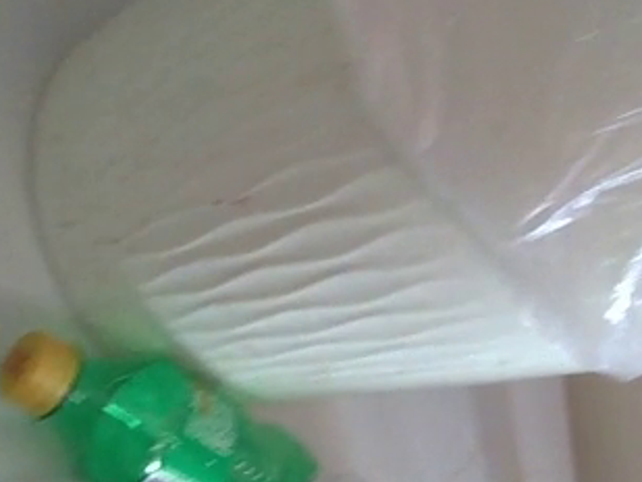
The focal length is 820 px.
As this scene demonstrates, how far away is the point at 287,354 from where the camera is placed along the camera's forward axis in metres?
0.333

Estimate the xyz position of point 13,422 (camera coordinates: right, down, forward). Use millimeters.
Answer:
(-127, 75, 340)

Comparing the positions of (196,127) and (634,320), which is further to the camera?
(196,127)

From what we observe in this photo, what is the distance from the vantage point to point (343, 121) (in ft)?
0.838

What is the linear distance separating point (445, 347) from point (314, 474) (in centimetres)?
13.2

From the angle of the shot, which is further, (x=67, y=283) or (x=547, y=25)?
(x=67, y=283)

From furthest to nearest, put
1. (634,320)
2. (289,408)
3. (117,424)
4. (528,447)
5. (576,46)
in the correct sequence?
1. (528,447)
2. (289,408)
3. (117,424)
4. (634,320)
5. (576,46)

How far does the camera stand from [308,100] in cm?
26.5

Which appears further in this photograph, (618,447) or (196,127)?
(618,447)

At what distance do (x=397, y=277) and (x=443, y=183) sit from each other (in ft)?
0.160

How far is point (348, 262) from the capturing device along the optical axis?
0.281 meters

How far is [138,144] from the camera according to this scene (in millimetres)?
326

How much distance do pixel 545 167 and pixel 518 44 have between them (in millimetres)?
33

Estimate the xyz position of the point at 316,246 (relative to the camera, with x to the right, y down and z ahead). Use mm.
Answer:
(-1, 2, 284)

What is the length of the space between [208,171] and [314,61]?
2.56 inches

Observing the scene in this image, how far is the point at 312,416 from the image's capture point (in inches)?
19.34

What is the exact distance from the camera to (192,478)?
337mm

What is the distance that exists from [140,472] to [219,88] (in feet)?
0.507

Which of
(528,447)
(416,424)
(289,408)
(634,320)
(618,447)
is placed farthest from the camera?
(618,447)

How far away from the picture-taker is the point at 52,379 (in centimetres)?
31.0

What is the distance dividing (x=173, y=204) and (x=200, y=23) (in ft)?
0.225

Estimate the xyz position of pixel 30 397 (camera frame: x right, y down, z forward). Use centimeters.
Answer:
(-10.9, 5.9, 31.0)

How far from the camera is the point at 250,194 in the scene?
0.957 ft
